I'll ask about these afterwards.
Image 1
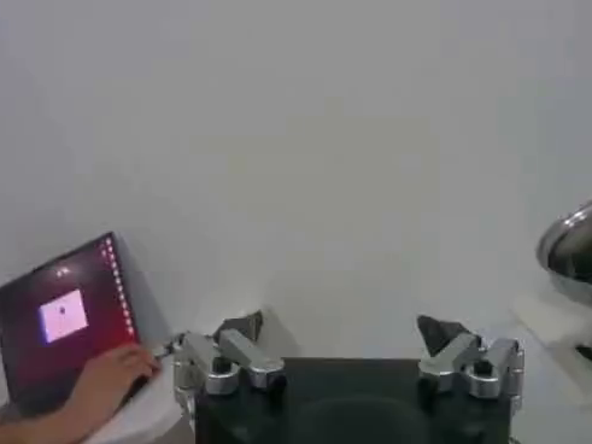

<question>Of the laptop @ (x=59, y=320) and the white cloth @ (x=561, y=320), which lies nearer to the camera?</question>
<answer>white cloth</answer>
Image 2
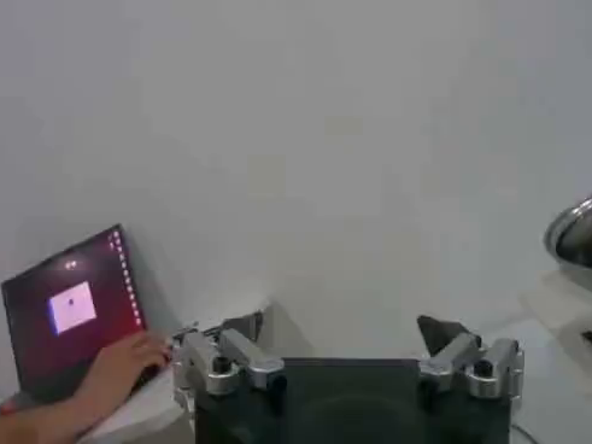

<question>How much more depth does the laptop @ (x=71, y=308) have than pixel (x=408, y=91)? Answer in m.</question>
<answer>0.261</answer>
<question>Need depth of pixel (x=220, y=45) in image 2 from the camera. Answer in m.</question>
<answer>0.739</answer>
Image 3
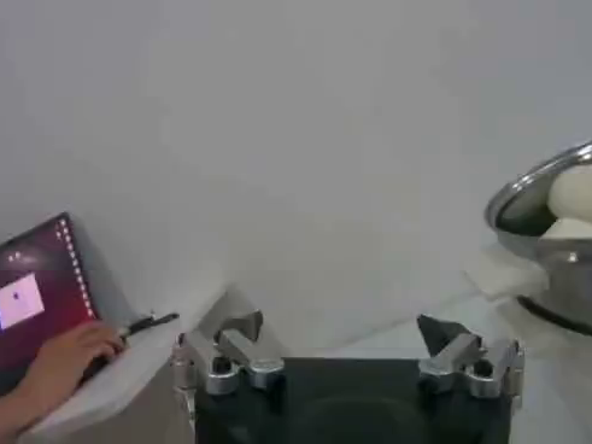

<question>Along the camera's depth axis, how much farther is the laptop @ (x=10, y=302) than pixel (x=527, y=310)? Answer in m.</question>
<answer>0.554</answer>
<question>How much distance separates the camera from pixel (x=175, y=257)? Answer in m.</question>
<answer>0.804</answer>
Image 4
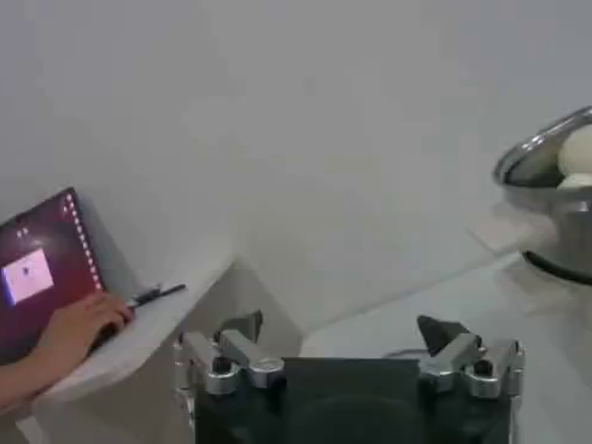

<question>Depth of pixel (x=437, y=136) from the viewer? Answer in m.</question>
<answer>0.637</answer>
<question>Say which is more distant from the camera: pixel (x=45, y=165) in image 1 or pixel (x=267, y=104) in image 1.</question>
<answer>pixel (x=45, y=165) in image 1</answer>
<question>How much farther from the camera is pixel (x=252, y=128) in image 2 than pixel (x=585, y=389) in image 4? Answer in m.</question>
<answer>0.399</answer>
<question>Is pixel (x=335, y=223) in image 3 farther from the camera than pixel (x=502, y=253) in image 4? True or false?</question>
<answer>True</answer>
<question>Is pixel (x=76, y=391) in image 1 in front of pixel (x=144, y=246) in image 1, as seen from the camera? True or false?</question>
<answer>True</answer>
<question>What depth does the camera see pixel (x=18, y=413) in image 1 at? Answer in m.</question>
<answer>0.766</answer>
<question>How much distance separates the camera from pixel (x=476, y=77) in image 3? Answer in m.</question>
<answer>0.604</answer>
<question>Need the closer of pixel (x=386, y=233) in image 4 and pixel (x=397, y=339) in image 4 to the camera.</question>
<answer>pixel (x=397, y=339) in image 4</answer>
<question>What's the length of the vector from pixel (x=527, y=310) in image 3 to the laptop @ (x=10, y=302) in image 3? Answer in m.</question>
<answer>0.969</answer>
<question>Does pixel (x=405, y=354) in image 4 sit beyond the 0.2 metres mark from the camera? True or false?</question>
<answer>True</answer>
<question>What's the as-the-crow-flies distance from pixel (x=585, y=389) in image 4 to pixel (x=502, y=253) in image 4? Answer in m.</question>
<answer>0.186</answer>
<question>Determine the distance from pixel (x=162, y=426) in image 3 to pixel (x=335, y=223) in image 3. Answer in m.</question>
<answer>0.575</answer>
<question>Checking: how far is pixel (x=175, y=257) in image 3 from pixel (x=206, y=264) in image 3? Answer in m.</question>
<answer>0.067</answer>
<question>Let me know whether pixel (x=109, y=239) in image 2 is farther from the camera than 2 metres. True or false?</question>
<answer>False</answer>
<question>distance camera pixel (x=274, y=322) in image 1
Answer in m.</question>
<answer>0.782</answer>
